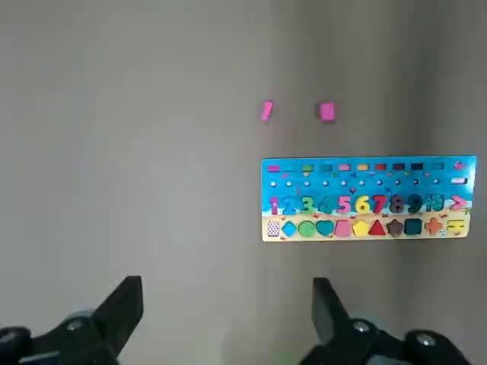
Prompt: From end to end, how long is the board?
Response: 44.4cm

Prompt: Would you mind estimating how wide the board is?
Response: 17.8cm

